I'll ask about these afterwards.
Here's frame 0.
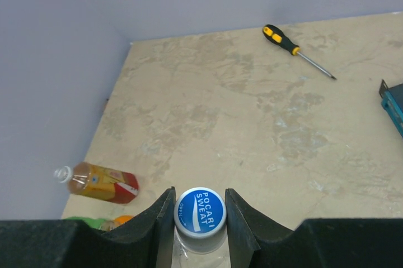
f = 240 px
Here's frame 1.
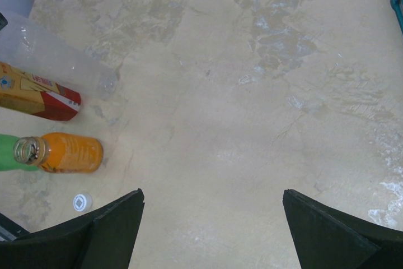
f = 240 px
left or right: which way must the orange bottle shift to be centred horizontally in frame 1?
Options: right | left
right
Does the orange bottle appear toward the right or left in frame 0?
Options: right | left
left
